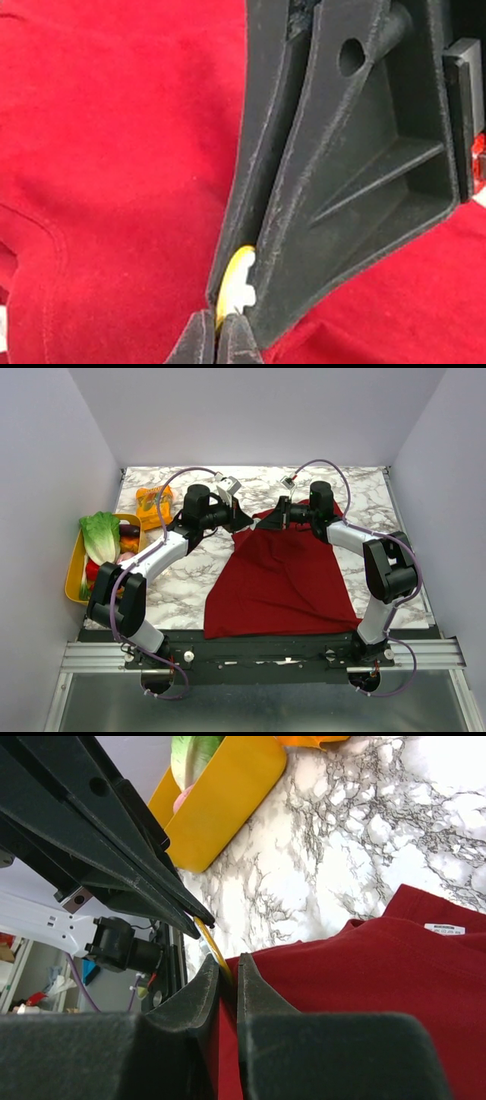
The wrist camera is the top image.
What's the difference between how far the surface at 393,358 is and how far the brooch seen at 237,282 is from the camera? In centimetres, please. Use a full sentence.
The distance from the camera to the surface at 393,358 minus the distance to the brooch seen at 237,282 comes out to 21.8 centimetres.
Compared with the surface at 193,200, is the surface at 331,5 farther from the camera?
No
What distance is the surface at 326,26 from the camera at? In centimetres, please. Use a full sentence.
The surface at 326,26 has a depth from the camera of 15.8 centimetres.
How far from the camera would you say the surface at 278,99 is? In centimetres, please. Use a full sentence.
From where the picture was taken, the surface at 278,99 is about 17.2 centimetres away.
How far does the camera sit from the surface at 322,266? In centimetres, please. Use a full sentence.
Relative to the camera, the surface at 322,266 sits at a depth of 17.4 centimetres.
How much distance separates the camera from the surface at 15,162? In centimetres, please. Use a full sentence.
The estimated depth of the surface at 15,162 from the camera is 34.0 centimetres.
how far is the brooch seen at 237,282 from the surface at 193,200 in real life
In centimetres, please. Use a full sentence.
The surface at 193,200 and the brooch seen at 237,282 sit about 20.4 centimetres from each other.
